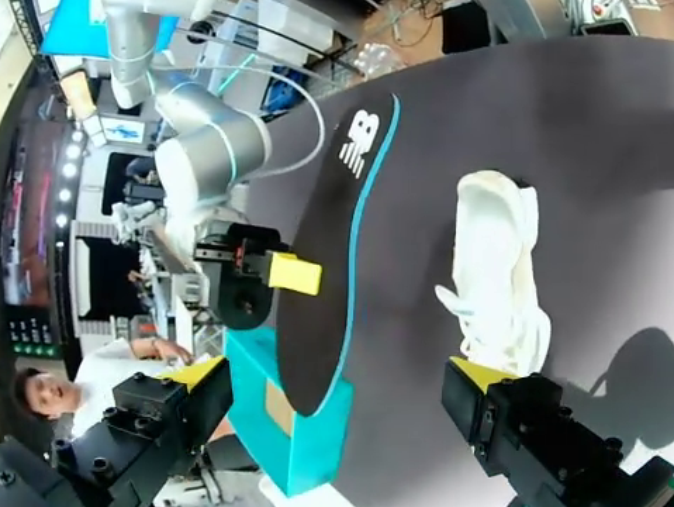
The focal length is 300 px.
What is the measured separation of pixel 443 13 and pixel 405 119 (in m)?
0.83

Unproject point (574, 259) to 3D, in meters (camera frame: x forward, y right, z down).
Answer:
(0.279, 0.290, 0.009)

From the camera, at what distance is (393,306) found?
0.50m

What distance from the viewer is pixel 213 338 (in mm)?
3247

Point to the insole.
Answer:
(327, 244)

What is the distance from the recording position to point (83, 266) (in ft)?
14.72

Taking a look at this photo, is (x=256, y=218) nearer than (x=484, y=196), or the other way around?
(x=484, y=196)

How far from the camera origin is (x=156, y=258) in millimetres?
4375

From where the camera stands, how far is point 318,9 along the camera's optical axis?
1.47 meters

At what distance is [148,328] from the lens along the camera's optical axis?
4.98 m

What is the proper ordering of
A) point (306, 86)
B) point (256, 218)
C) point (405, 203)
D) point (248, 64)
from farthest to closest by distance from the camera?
point (248, 64)
point (306, 86)
point (256, 218)
point (405, 203)

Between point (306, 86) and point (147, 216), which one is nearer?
point (306, 86)

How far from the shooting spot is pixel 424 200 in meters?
0.47

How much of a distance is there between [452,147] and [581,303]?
0.30 metres

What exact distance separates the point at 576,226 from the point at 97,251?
267.35 inches

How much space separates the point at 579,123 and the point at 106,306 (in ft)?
22.99

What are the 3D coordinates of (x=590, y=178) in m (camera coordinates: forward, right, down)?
(0.261, 0.314, -0.092)

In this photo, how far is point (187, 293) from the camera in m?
2.40
